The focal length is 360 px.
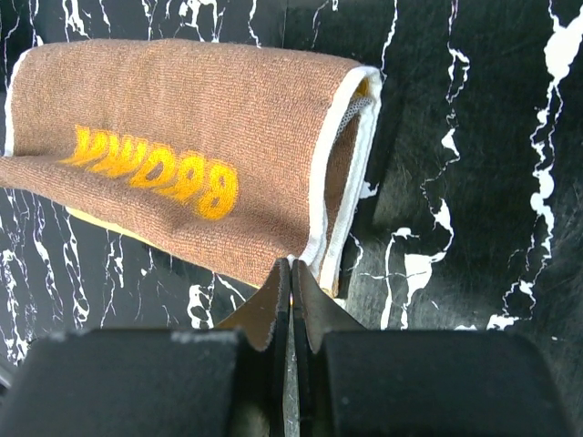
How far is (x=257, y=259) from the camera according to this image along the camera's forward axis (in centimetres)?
15.8

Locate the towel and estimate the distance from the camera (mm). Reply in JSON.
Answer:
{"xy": [183, 137], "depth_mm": 196}

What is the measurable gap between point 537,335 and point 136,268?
0.270 m

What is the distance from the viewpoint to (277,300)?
99mm

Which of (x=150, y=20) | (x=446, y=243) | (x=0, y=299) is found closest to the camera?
(x=446, y=243)

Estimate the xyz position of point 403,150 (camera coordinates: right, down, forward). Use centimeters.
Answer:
(5.1, -3.4, 16.9)

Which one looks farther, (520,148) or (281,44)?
(281,44)

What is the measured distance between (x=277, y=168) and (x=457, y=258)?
9.3 cm

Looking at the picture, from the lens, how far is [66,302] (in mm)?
354

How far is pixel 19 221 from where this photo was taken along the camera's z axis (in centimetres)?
37.3

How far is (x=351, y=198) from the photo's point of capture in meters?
0.178

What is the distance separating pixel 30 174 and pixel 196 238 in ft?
0.459

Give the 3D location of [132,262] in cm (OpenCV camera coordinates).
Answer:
(-13.2, 3.3, 28.8)

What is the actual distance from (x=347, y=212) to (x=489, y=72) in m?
0.086

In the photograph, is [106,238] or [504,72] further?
[106,238]

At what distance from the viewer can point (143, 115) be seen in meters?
0.209

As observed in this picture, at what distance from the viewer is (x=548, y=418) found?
1.15 inches

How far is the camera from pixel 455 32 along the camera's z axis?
15.0cm
